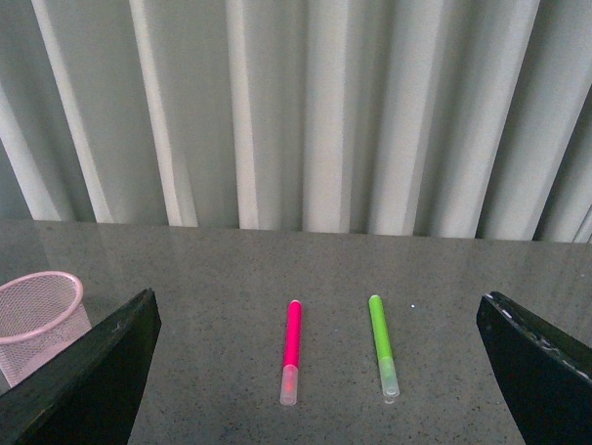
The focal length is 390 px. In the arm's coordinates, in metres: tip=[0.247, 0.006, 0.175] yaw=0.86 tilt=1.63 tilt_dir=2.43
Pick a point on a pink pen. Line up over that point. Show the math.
Pink pen: at (293, 328)
Going straight down, the gripper lands: below the picture
Error right in the picture ≈ 0.001 m
Error up in the picture ≈ 0.257 m
Picture right, in the arm's axes = (cos(yaw), sin(yaw)) = (cos(0.86), sin(0.86)) = (0.652, 0.758)
Picture up, in the arm's axes = (-sin(yaw), cos(yaw)) = (-0.758, 0.652)
Move = error right × picture right + error up × picture up = 0.001 × (0.652, 0.758) + 0.257 × (-0.758, 0.652) = (-0.194, 0.168) m
Goal = tip + move = (0.247, 0.006) + (-0.194, 0.168) = (0.053, 0.174) m
Distance to move = √((-0.194)² + 0.168²) = 0.257 m
Lined up before moving (within 0.02 m)? 0.257 ≥ 0.02, so no
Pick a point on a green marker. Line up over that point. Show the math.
Green marker: at (380, 330)
Going straight down, the gripper lands: below the picture
Error right in the picture ≈ 0.098 m
Error up in the picture ≈ 0.252 m
Picture right, in the arm's axes = (cos(yaw), sin(yaw)) = (cos(0.86), sin(0.86)) = (0.652, 0.758)
Picture up, in the arm's axes = (-sin(yaw), cos(yaw)) = (-0.758, 0.652)
Move = error right × picture right + error up × picture up = 0.098 × (0.652, 0.758) + 0.252 × (-0.758, 0.652) = (-0.127, 0.239) m
Goal = tip + move = (0.247, 0.006) + (-0.127, 0.239) = (0.120, 0.245) m
Distance to move = √((-0.127)² + 0.239²) = 0.271 m
Lined up before moving (within 0.02 m)? 0.271 ≥ 0.02, so no
